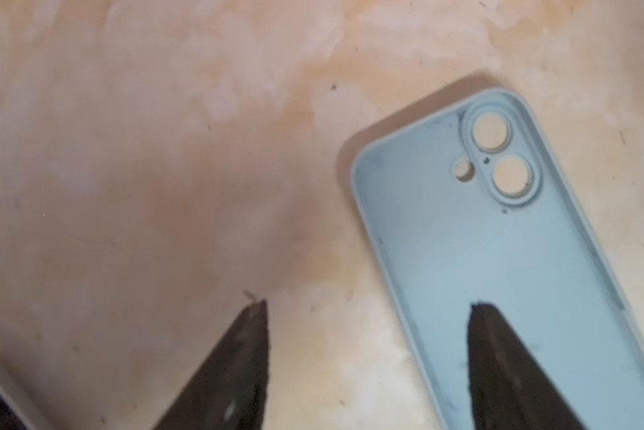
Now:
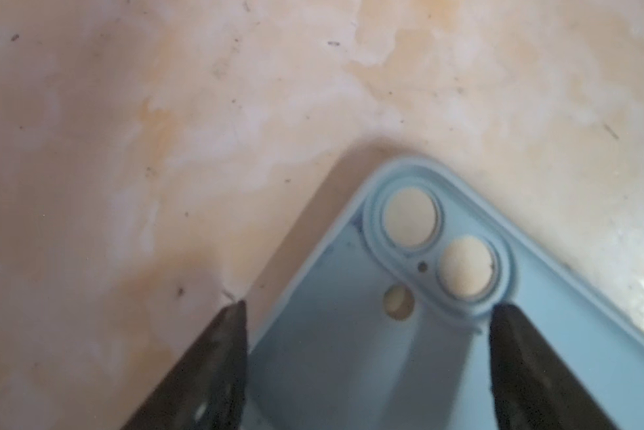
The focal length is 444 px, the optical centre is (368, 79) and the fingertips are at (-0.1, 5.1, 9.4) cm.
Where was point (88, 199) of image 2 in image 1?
[305, 11]
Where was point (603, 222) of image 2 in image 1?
[595, 183]
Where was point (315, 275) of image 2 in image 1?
[423, 130]
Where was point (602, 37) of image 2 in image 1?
[642, 83]
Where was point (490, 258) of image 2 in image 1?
[527, 178]
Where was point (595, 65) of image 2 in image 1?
[630, 96]
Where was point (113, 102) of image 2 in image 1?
out of view
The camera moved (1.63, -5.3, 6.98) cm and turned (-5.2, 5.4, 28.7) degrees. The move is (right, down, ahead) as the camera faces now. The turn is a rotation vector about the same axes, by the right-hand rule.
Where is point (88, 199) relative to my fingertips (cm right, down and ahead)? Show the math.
Same point in image 1: (305, 11)
Lens distortion: small, but non-square pixels can throw off triangulation
Estimated depth ≈ 11.9 cm
Right of the camera ≈ -7.6 cm
Down from the camera ≈ 3.0 cm
Offset = (right, down, depth) - fingertips = (-7.6, 3.0, 11.9) - (-0.1, 5.1, 9.4) = (-7.5, -2.1, 2.5) cm
Between the fingers? no
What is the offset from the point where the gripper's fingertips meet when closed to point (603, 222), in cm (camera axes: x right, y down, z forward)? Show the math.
Same point in image 1: (595, 183)
Lens distortion: small
Corrected for the turn = (595, 183) rotated by (5.2, -5.4, -28.7) degrees = (556, 34)
Disparity in y = 34 - 222 = -188 px
Pixels from centre = 34 - 79 = -45 px
Depth = (focal length × move down - pixels from centre × move ahead) / disparity = (444 × (-5.3) - (-45) × 6.98) / (-188) = (-2353.2 - (-314.1)) / (-188) = -2039.1 / (-188) = 10.8 cm
Right of the camera ≈ 5.7 cm
Down from the camera ≈ 3.3 cm
Offset = (right, down, depth) - fingertips = (5.7, 3.3, 10.8) - (-0.1, 5.1, 9.4) = (5.8, -1.8, 1.4) cm
Between the fingers? no
